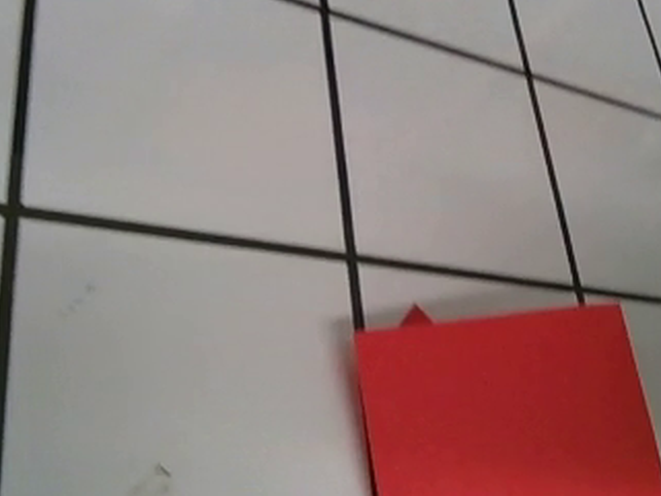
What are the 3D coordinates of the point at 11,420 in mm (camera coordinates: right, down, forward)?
(-73, 39, 190)

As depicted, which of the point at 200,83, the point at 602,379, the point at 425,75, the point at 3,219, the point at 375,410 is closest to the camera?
the point at 3,219

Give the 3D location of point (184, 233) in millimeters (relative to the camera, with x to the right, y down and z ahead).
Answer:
(-41, -4, 232)

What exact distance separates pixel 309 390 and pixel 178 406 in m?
0.039

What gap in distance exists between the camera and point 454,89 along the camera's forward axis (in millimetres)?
317

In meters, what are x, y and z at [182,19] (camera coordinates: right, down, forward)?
(-0.047, -0.073, 0.265)

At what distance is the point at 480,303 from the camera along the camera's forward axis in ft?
0.906

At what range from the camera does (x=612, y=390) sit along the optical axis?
280mm

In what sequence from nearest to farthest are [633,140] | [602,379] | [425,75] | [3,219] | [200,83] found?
[3,219]
[200,83]
[602,379]
[425,75]
[633,140]

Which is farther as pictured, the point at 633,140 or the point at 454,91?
the point at 633,140

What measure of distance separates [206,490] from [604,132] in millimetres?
242

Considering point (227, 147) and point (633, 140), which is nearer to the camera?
point (227, 147)

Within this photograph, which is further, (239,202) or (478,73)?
(478,73)

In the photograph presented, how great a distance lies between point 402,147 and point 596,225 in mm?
94

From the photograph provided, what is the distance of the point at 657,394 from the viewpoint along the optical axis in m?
0.301

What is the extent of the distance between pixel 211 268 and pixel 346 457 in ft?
0.214

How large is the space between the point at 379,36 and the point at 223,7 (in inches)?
2.49

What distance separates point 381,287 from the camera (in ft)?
0.849

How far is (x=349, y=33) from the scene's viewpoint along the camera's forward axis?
0.300m

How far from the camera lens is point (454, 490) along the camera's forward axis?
0.236 m

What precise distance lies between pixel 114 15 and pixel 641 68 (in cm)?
26.2

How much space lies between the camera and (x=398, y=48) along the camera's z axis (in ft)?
1.020

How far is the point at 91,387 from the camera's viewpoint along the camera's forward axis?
7.96 inches
